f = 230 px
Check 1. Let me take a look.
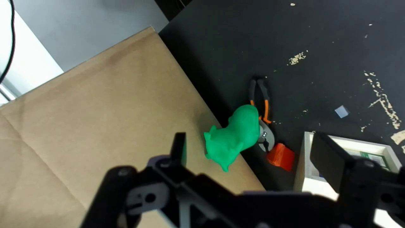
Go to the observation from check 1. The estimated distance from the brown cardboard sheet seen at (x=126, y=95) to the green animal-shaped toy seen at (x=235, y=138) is 0.206 m.
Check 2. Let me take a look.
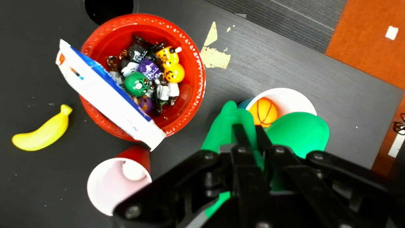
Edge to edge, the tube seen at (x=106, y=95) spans 0.043 m.
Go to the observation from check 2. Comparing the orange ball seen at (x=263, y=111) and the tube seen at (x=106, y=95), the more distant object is the orange ball.
